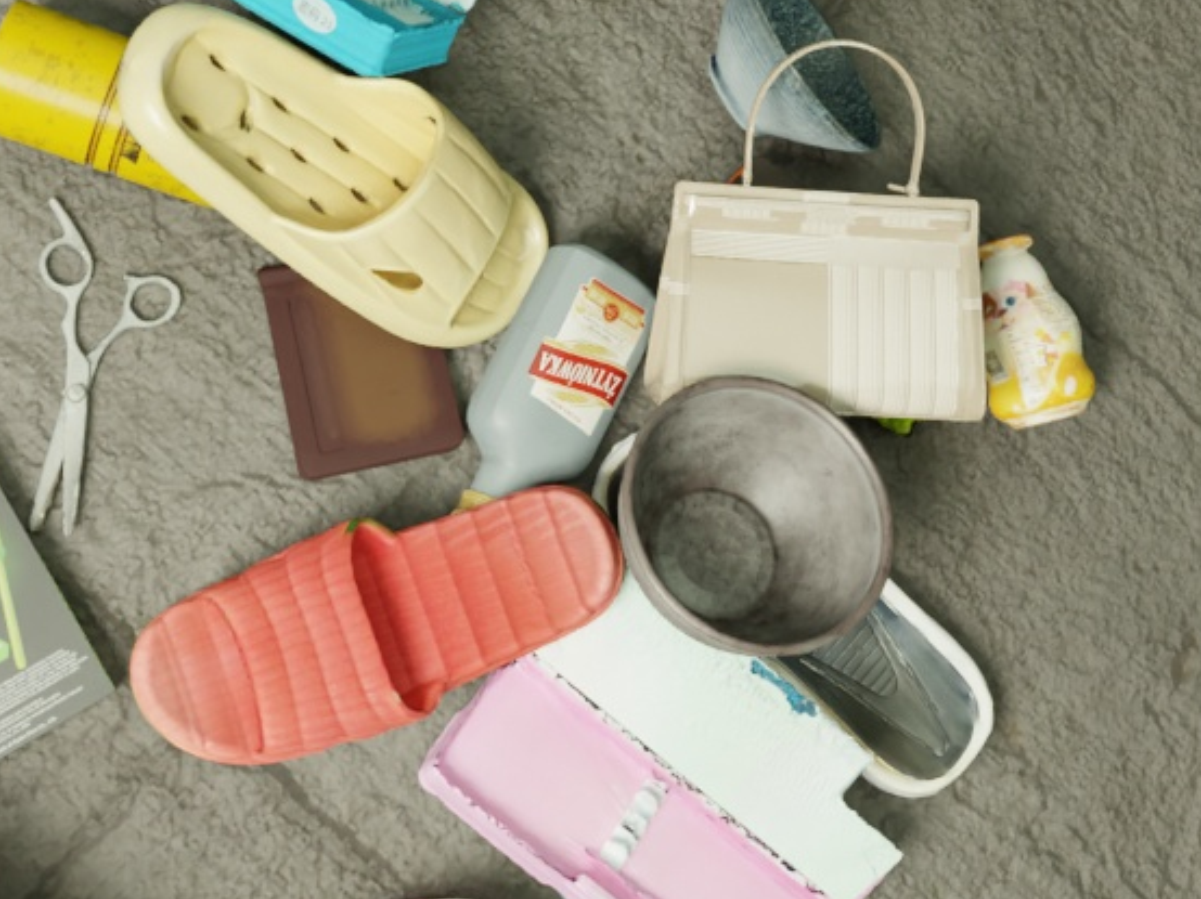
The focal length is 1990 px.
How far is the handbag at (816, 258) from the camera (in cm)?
106.1
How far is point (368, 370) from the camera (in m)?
1.042
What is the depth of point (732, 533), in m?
0.971
